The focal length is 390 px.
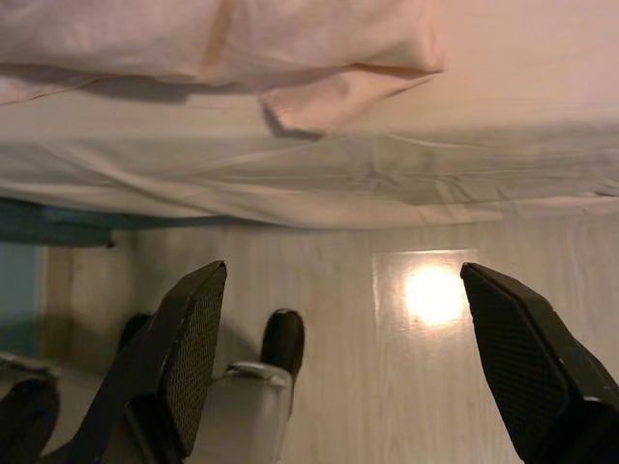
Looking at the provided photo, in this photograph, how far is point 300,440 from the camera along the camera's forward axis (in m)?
0.659

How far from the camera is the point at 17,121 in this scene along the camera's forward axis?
10.43 inches

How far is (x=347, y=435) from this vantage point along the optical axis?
0.653 m

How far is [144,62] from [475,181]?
0.259 meters

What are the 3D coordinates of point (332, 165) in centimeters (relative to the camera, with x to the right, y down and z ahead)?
(1.6, -4.5, 28.5)

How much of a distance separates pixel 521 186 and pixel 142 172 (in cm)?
30.8

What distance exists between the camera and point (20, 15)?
7.58 inches

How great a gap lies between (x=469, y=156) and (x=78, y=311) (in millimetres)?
721

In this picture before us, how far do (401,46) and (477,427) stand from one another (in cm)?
63.2

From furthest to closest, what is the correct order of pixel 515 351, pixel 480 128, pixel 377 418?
1. pixel 377 418
2. pixel 480 128
3. pixel 515 351

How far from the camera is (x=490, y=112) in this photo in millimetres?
266

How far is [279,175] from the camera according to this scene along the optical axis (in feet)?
0.967

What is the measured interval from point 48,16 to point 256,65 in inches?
4.03

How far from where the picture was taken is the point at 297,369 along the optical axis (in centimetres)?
62.7

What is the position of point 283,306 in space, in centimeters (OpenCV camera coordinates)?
(-4.5, 13.8, 68.1)

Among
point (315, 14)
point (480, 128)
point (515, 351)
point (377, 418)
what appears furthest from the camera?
point (377, 418)

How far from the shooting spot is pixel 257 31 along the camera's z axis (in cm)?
19.6

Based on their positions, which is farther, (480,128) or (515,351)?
(480,128)

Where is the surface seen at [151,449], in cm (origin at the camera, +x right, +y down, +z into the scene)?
(-2.8, 4.0, 6.9)

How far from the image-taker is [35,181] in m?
0.286

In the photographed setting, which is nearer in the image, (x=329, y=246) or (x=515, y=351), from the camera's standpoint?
(x=515, y=351)

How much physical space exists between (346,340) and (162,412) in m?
0.628

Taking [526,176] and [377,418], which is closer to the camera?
[526,176]
